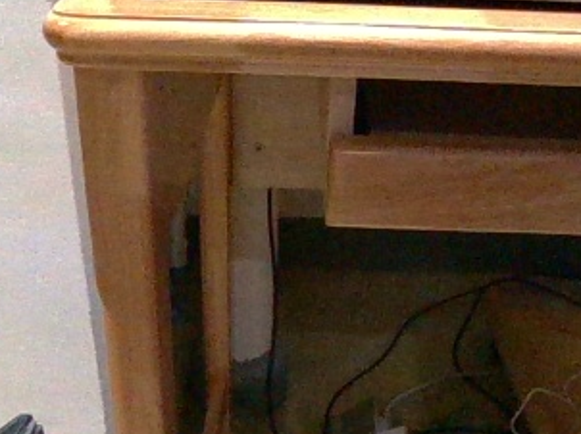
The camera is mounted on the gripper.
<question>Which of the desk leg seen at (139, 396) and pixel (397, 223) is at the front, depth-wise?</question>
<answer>pixel (397, 223)</answer>
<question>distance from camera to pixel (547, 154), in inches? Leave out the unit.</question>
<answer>15.4</answer>
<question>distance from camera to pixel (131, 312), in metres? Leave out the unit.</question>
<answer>0.463</answer>
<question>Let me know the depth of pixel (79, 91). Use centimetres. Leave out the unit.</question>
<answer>39.8</answer>
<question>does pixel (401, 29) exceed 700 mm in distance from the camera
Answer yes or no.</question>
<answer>no</answer>
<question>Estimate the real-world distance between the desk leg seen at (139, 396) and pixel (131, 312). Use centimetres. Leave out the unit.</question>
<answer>6.8</answer>
